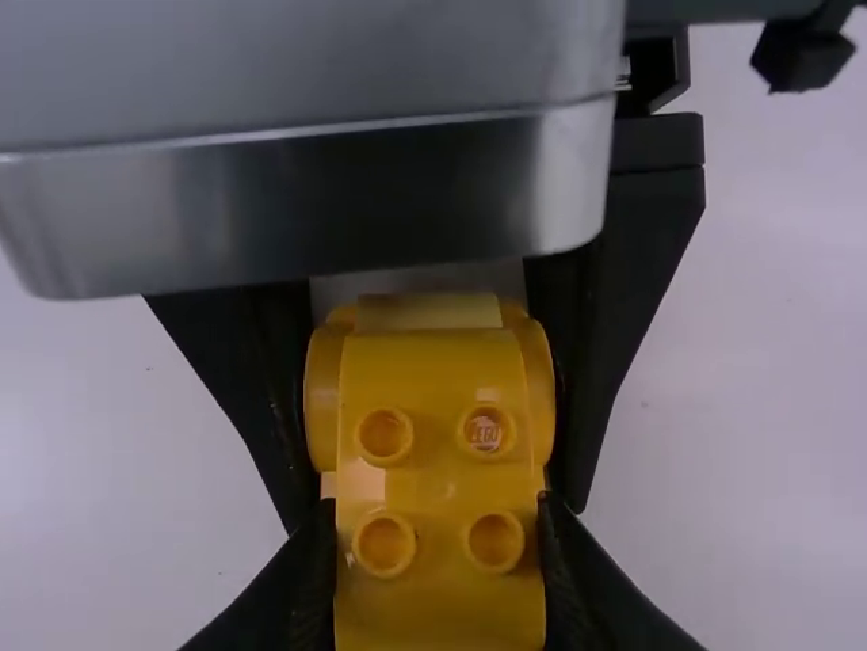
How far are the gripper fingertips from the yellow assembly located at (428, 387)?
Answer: About 28mm.
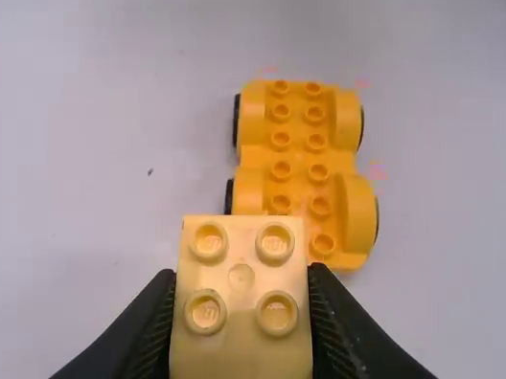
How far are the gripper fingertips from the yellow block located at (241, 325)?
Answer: About 13mm.
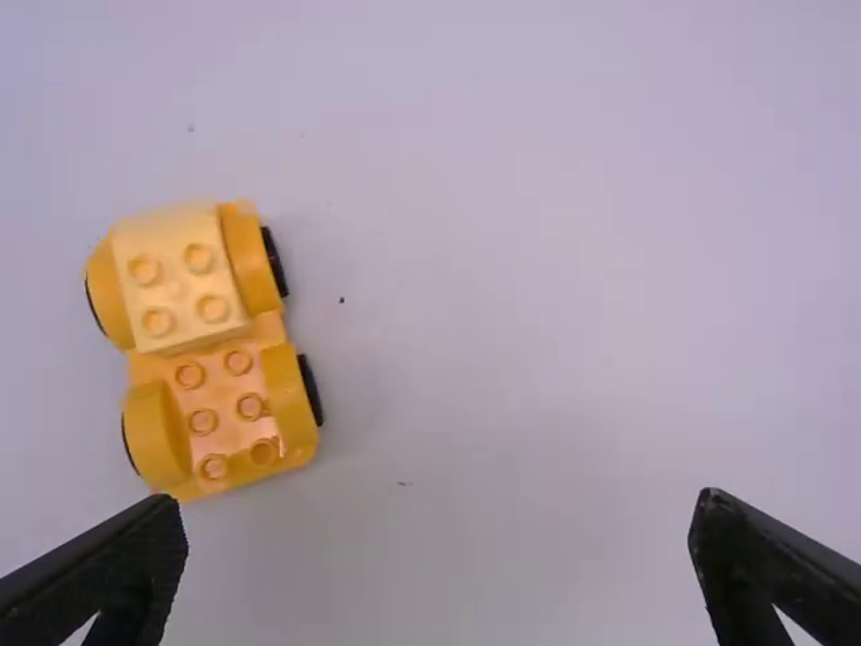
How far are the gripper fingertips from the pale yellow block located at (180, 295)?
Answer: About 109mm.
